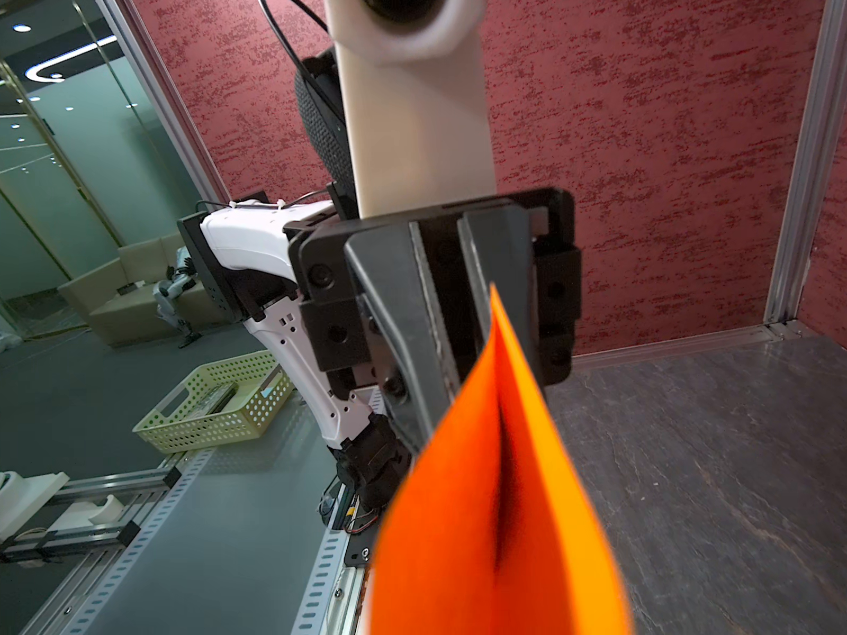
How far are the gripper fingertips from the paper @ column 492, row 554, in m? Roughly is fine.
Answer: 0.03 m
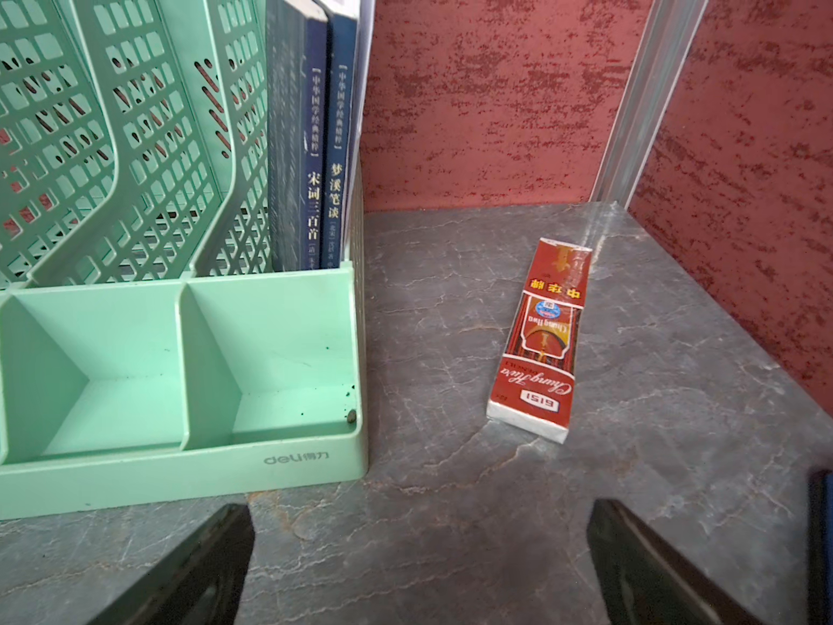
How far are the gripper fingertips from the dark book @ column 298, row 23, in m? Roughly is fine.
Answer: 0.17 m
